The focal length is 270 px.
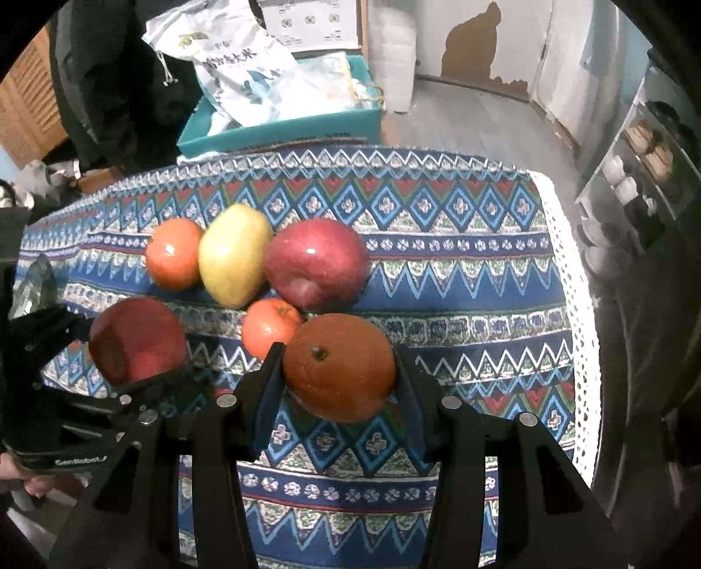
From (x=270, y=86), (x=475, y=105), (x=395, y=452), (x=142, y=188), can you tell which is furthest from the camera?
(x=475, y=105)

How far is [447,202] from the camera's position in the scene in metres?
0.24

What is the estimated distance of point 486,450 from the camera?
2.41 inches

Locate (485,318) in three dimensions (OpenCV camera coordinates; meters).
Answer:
(0.119, 0.029, 0.197)

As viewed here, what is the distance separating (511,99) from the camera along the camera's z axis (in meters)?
1.04

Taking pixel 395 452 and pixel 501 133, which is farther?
pixel 501 133

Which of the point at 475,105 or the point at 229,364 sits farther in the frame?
the point at 475,105

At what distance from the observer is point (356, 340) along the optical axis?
95 millimetres

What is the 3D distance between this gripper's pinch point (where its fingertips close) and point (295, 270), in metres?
0.07

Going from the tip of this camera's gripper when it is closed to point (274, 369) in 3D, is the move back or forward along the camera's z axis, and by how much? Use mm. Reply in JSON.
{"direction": "back", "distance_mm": 33}

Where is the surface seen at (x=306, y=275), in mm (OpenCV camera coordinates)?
(-22, -5, 178)

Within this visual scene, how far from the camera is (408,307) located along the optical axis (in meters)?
0.21

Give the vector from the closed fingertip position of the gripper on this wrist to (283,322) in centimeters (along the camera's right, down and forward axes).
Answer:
(-3.9, -1.0, 5.0)

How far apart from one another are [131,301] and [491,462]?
0.943ft

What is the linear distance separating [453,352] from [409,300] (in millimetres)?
56

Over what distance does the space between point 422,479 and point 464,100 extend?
4.795ft

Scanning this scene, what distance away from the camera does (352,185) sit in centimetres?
25.7

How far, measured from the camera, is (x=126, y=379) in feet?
0.40

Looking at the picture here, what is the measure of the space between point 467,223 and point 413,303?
0.319 feet

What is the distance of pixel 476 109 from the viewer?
96.7 centimetres

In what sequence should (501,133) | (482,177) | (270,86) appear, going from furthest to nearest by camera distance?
1. (501,133)
2. (270,86)
3. (482,177)

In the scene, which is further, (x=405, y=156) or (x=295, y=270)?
(x=405, y=156)

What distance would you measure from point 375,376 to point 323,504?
13.7cm

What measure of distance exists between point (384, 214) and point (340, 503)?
247mm

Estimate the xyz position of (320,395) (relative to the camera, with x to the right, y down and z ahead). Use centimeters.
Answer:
(-0.6, 3.9, 8.8)

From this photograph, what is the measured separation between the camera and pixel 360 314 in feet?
0.71

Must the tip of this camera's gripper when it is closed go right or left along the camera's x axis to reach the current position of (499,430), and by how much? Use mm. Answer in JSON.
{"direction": "right", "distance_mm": 48}
